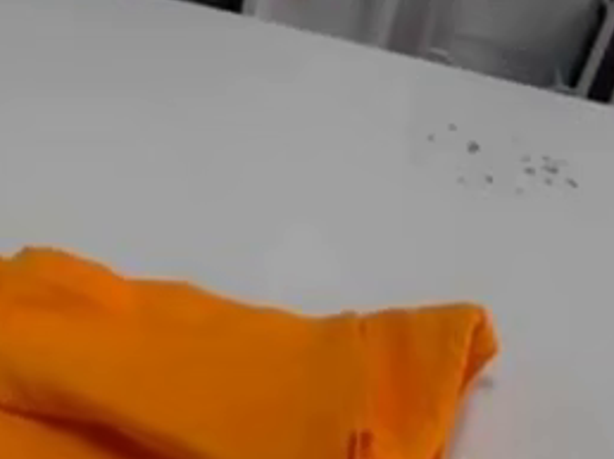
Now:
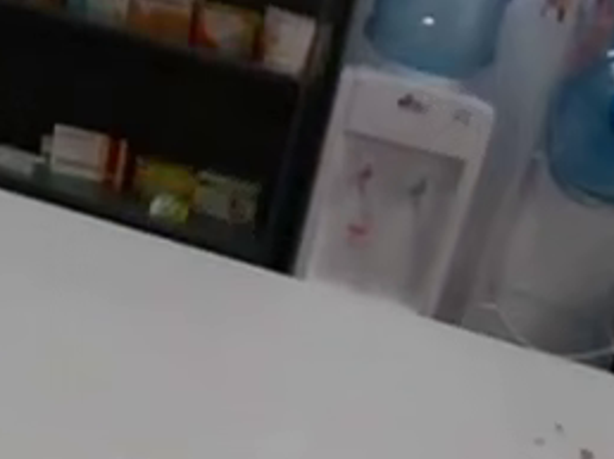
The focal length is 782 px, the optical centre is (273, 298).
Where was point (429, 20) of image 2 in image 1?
out of view
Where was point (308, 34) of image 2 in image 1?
out of view
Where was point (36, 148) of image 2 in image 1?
out of view
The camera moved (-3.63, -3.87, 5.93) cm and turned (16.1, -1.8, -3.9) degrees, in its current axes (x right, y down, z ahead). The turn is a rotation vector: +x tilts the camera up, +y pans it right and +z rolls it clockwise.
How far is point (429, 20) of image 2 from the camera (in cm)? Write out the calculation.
In image 1: out of view, so can't triangulate
Depth ≈ 146.1 cm
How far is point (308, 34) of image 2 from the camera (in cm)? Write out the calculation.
In image 1: out of view, so can't triangulate
Depth ≈ 155.6 cm
